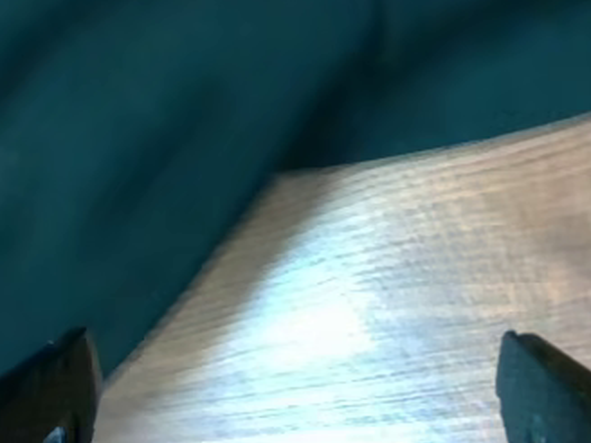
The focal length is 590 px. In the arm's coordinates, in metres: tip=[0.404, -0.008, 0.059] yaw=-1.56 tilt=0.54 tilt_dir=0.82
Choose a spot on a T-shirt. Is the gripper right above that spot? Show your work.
T-shirt: pixel (193, 2)
Spot straight below the gripper: (415, 259)
Gap right in the image ≈ -0.071 m
Gap up in the image ≈ 0.073 m
Image right, in the arm's axes = (cos(yaw), sin(yaw)) = (cos(-1.56), sin(-1.56)) = (0.011, -1.000)
Image up, in the arm's axes = (-sin(yaw), cos(yaw)) = (1.000, 0.011)
Move = gap right × image right + gap up × image up = -0.071 × (0.011, -1.000) + 0.073 × (1.000, 0.011) = (0.072, 0.072) m
New position = tip + move = (0.404, -0.008) + (0.072, 0.072) = (0.476, 0.064) m
Distance to move = √(0.072² + 0.072²) = 0.102 m
Lined up (within 0.02 m)? 0.102 ≥ 0.02, so no
